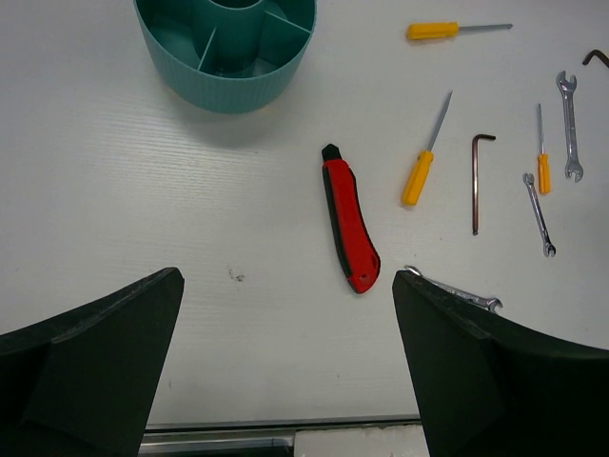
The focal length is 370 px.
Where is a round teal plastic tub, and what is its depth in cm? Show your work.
Pixel: (229, 54)
Endpoints: (151, 56), (302, 56)
Apparent span = 302 − 151 = 151 px
Actual span ≈ 12.4 cm
Distance from the camera = focal length × actual span ÷ apparent span = 370 × 12.4 ÷ 151 = 30.4 cm
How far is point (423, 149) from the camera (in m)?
0.432
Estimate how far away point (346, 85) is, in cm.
41.7
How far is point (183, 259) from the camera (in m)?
0.359
